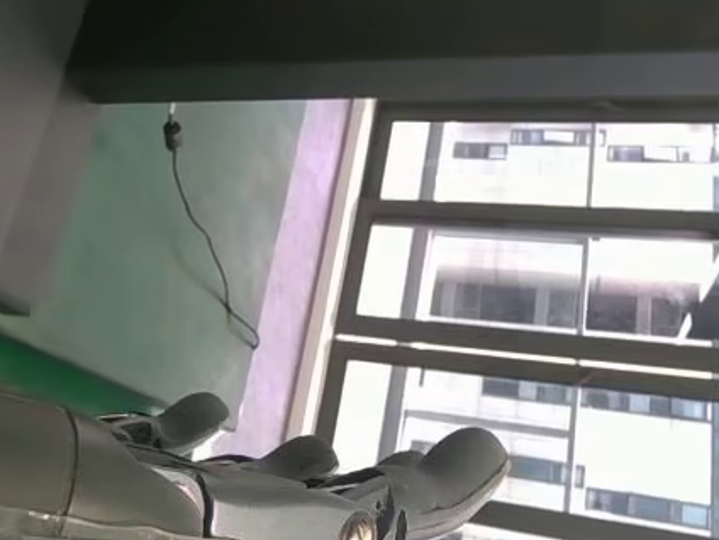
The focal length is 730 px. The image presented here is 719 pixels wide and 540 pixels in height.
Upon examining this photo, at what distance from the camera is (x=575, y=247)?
7.341 ft

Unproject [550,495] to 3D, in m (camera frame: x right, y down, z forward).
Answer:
(0.514, 0.610, 2.016)

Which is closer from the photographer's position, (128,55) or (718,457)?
(128,55)

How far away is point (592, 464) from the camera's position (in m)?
2.004

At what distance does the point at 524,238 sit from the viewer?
2293 millimetres

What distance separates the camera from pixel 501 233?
7.613 feet

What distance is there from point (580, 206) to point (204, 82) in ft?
6.628

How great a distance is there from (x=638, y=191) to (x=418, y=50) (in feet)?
6.736

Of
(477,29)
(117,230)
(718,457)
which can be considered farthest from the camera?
(718,457)

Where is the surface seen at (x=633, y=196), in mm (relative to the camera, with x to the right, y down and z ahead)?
(813, -221, 2232)

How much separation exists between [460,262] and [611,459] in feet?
2.361

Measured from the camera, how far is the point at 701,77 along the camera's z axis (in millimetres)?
323

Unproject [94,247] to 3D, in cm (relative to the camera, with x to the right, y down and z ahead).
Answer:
(-18.0, -1.6, 48.4)

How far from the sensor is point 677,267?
2121 millimetres

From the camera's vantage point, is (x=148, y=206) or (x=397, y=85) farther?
(x=148, y=206)

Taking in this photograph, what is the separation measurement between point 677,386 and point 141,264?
1810 mm

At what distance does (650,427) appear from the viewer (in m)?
1.992

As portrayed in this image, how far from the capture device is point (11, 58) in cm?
36.6

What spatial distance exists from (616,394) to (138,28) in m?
1.901

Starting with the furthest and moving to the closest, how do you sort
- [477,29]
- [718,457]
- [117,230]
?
[718,457] > [117,230] > [477,29]

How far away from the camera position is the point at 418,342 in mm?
2262

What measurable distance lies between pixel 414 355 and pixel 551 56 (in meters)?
1.960
